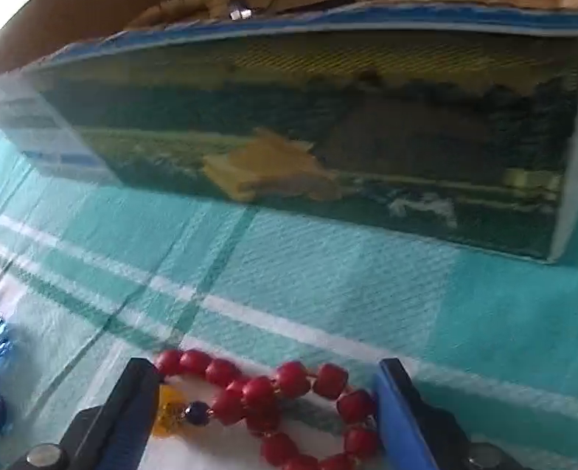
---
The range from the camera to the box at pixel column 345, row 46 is 9.0 centimetres.
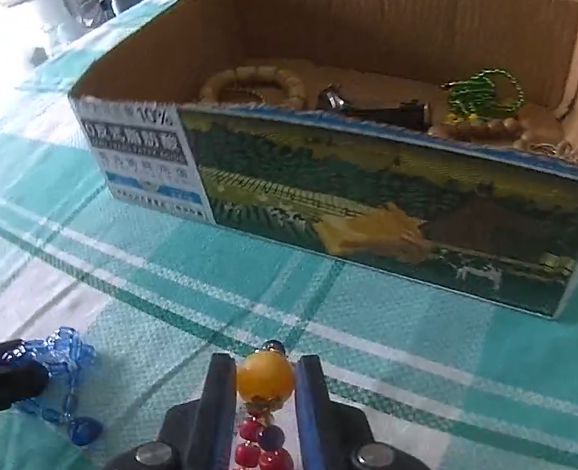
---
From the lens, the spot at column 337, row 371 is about 18.5 centimetres away.
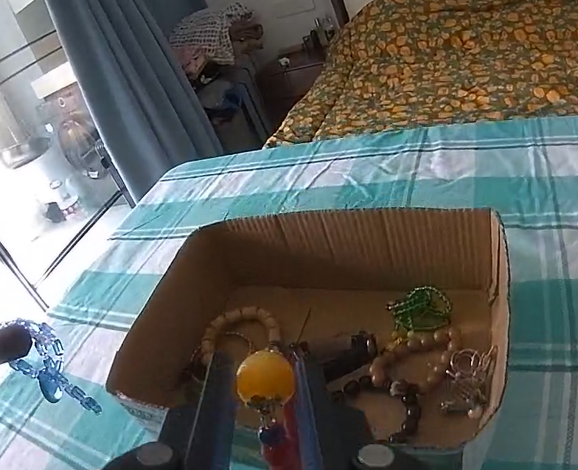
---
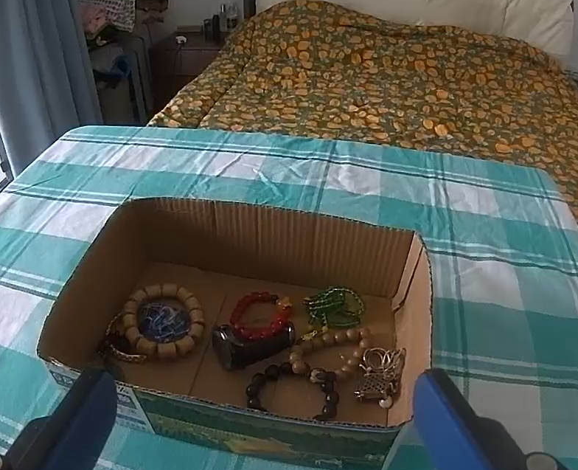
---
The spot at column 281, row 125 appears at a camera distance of 142.4 centimetres.
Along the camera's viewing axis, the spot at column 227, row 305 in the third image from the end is 21.6 centimetres out.
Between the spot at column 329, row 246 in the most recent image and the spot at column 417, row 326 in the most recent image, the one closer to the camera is the spot at column 417, row 326 in the most recent image.
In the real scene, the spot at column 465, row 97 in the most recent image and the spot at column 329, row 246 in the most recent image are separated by 153.0 centimetres, point to point.
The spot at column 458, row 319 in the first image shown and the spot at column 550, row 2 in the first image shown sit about 17.9 centimetres from each other.
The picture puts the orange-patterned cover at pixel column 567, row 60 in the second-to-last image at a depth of 133.6 centimetres.
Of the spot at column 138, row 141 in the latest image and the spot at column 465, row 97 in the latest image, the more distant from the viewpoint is the spot at column 465, row 97 in the latest image.
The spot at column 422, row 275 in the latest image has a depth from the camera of 37.1 centimetres.
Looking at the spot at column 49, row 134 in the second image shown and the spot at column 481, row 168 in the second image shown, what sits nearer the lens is the spot at column 481, row 168 in the second image shown.
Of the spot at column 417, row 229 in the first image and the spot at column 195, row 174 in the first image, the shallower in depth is the spot at column 417, row 229 in the first image.
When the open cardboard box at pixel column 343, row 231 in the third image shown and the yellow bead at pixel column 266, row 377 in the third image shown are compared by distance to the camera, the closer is the yellow bead.
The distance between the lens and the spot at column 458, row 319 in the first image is 12.6 centimetres.
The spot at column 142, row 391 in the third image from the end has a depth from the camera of 18.6 centimetres.
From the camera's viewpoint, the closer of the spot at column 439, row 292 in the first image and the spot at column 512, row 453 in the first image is the spot at column 512, row 453 in the first image.
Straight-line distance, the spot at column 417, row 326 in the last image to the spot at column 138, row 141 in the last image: 56.6 centimetres.
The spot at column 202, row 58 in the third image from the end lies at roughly 33.7 centimetres from the camera.
